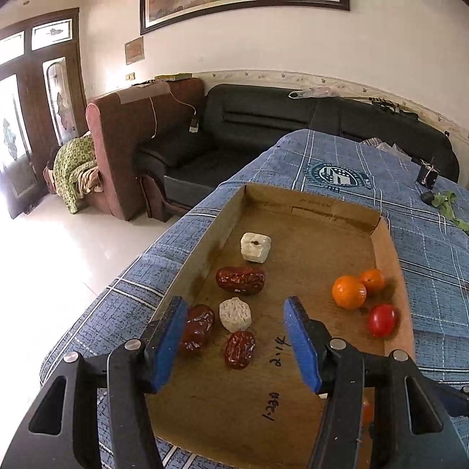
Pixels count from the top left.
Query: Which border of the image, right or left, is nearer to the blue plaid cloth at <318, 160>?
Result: right
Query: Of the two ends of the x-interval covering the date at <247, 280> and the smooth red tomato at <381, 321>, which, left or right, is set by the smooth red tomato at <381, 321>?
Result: right
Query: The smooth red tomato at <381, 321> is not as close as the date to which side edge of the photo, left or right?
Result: left
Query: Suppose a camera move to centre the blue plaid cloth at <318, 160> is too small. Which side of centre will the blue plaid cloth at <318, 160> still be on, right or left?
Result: right
